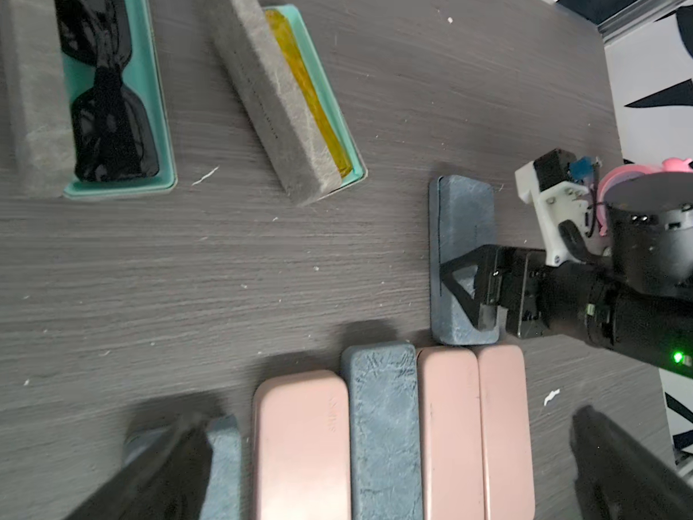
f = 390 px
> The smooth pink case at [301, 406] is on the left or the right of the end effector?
left
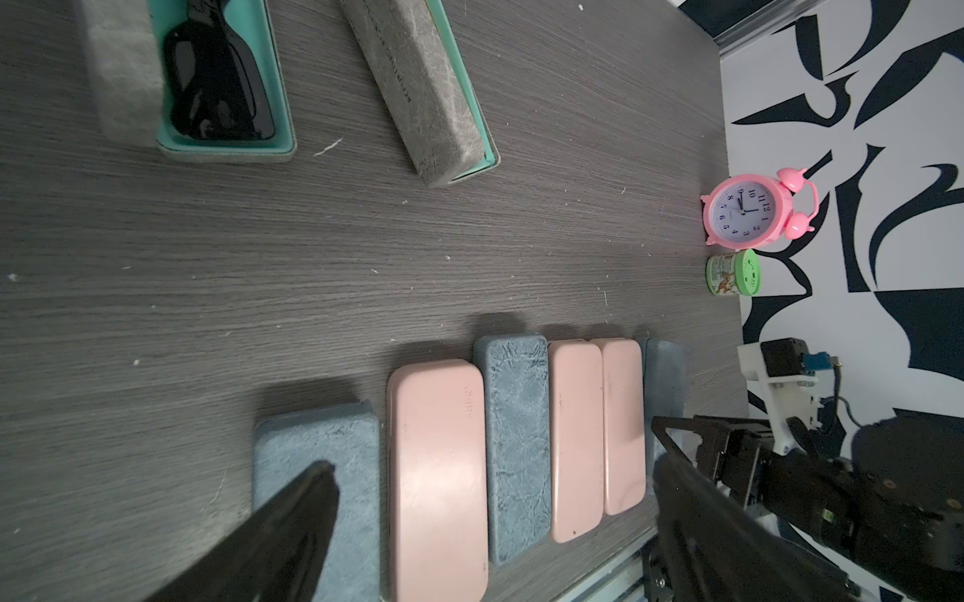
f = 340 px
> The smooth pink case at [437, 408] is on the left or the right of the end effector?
left
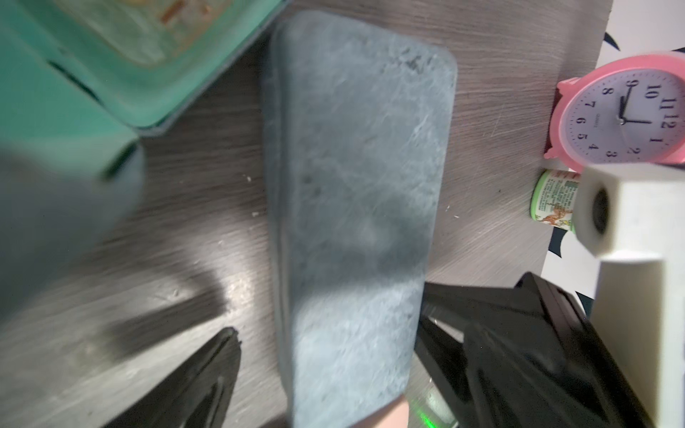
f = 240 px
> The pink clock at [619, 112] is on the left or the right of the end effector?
right
